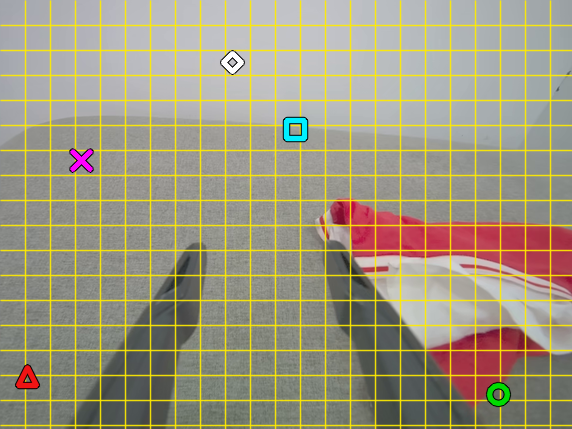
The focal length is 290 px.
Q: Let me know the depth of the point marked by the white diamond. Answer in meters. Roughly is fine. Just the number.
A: 0.55
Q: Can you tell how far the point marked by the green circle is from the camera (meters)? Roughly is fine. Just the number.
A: 0.20
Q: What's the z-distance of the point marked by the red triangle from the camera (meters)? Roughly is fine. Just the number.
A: 0.16
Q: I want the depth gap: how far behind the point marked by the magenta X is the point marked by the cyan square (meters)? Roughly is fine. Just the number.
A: 0.13
